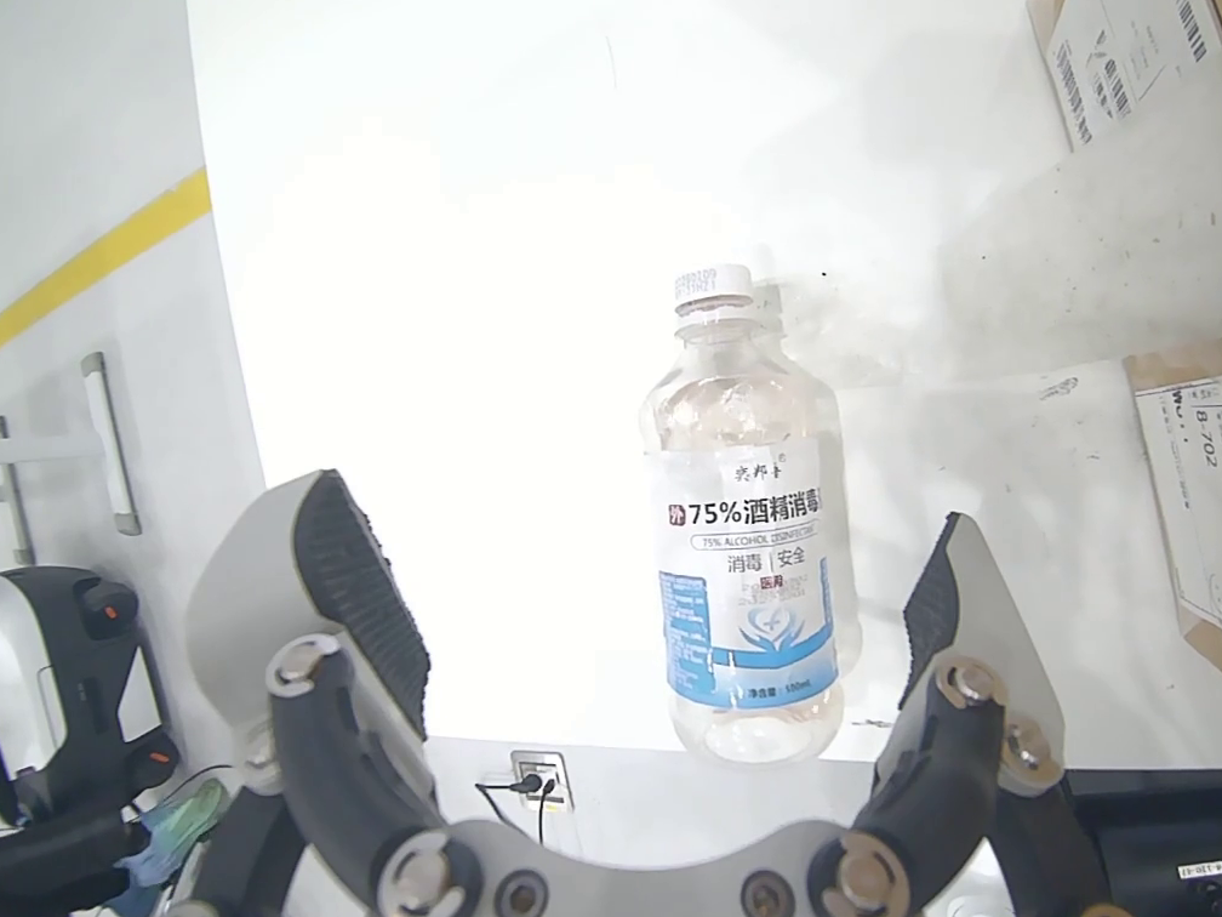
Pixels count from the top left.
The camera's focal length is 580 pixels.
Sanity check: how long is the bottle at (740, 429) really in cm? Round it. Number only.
17
